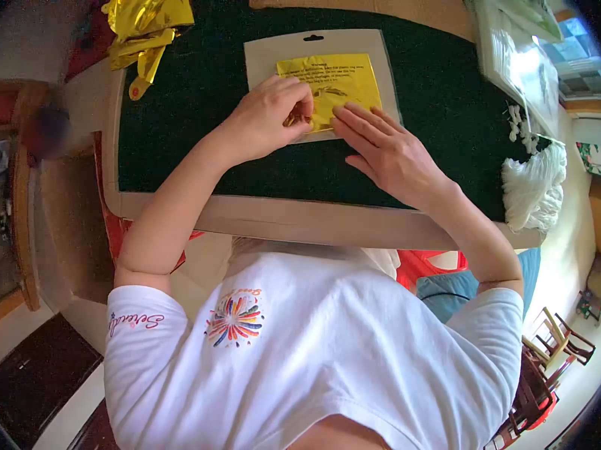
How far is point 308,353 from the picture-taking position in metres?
0.189

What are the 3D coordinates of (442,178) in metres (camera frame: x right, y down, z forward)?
(0.160, -0.051, 0.220)

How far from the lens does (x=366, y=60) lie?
23.7 centimetres

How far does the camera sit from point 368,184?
0.281 metres

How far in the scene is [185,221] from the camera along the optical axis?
0.238 m

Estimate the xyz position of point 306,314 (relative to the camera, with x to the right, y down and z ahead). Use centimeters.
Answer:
(0.7, 9.2, 22.4)

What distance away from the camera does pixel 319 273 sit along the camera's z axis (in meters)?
0.276

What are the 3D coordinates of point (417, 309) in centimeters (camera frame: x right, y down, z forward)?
(13.8, 10.0, 23.3)

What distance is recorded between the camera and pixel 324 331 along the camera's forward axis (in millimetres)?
211

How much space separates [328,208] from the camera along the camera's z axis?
30.2 cm

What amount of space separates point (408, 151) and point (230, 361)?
0.890 feet

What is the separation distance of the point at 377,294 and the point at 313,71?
285 mm

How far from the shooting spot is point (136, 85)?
24.9 cm

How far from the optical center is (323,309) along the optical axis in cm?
22.9
